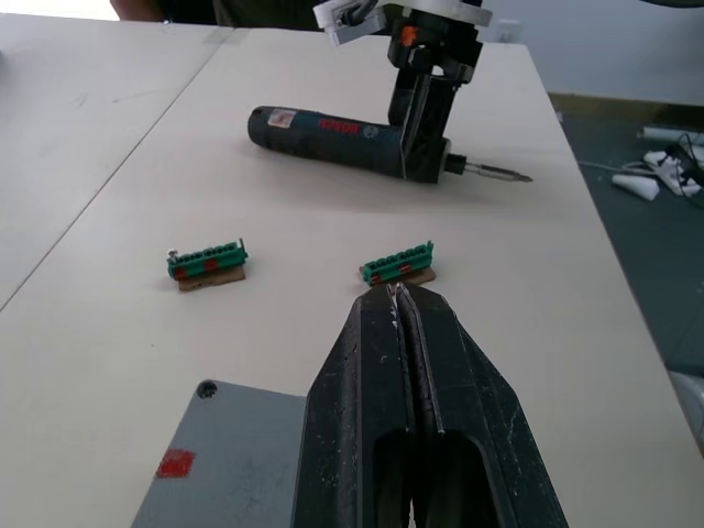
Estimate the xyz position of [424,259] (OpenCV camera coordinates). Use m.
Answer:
(0.045, -0.003, 0.275)

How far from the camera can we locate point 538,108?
45.2 cm

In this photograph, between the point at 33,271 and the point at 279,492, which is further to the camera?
the point at 33,271

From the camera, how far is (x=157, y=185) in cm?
34.4

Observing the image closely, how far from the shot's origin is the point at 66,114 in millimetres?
416

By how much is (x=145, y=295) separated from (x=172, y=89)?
28.7cm

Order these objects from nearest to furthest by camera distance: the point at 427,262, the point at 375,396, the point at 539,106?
the point at 375,396 → the point at 427,262 → the point at 539,106

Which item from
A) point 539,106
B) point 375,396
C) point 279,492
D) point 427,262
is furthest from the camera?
point 539,106

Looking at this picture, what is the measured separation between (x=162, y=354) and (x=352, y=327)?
7.79 inches

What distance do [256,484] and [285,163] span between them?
10.92 inches

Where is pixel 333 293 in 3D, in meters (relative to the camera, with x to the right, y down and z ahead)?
(-0.012, 0.019, 0.271)

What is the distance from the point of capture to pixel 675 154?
4.346 feet

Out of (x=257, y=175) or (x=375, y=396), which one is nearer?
(x=375, y=396)

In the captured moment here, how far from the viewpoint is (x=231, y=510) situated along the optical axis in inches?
5.24

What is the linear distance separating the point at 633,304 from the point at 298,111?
28.8cm

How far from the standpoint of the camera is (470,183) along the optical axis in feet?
1.17

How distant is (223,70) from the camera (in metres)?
0.49

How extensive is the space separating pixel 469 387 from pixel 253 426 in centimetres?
11.0

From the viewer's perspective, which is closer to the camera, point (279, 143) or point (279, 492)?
point (279, 492)

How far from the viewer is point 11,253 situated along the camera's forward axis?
29.0 cm

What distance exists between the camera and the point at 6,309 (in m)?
0.26

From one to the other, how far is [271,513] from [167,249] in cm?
20.9

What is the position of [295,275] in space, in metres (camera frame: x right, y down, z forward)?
(-0.037, 0.008, 0.281)
